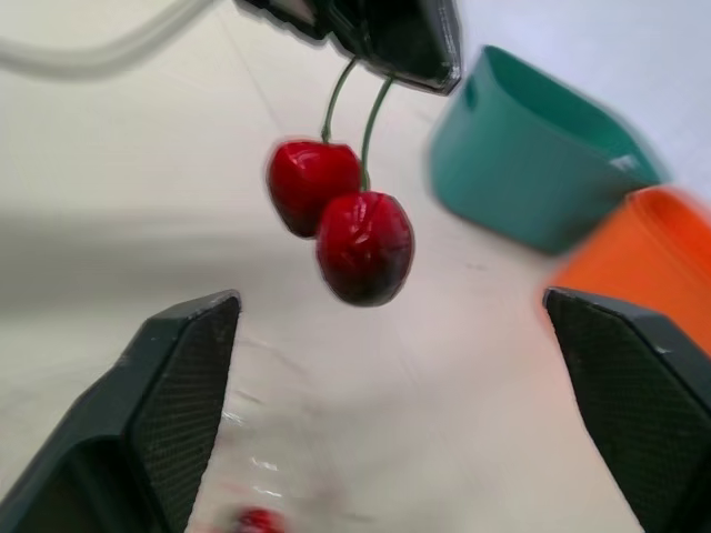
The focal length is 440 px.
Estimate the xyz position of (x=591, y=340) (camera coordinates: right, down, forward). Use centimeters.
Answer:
(4.5, 1.4, 8.3)

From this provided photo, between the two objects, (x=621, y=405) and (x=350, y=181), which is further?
(x=350, y=181)

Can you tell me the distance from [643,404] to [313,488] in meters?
0.23

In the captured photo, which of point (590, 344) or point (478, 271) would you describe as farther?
point (478, 271)

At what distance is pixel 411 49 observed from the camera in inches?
4.19

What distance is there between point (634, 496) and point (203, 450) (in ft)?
0.24

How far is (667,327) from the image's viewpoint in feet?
0.23

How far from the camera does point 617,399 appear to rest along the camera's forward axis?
74mm

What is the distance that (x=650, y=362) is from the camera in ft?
0.22

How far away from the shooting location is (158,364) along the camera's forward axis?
2.52 inches

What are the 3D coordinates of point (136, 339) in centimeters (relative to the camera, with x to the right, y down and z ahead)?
(-3.6, 1.2, 7.0)

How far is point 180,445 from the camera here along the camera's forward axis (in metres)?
0.07

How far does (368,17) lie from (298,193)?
50mm

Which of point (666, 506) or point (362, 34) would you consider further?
point (362, 34)

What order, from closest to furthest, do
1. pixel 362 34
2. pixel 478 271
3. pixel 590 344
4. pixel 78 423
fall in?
pixel 78 423, pixel 590 344, pixel 362 34, pixel 478 271

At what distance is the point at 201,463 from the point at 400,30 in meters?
0.10

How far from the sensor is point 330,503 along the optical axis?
0.26 metres

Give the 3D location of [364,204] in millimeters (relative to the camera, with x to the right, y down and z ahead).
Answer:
(2, -14, 99)

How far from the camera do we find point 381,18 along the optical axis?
110 millimetres

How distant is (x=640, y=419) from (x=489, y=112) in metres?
0.45

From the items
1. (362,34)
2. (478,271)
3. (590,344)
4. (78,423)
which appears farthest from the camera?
(478,271)

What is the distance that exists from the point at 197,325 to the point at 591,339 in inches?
2.87

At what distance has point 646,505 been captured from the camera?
0.222 feet
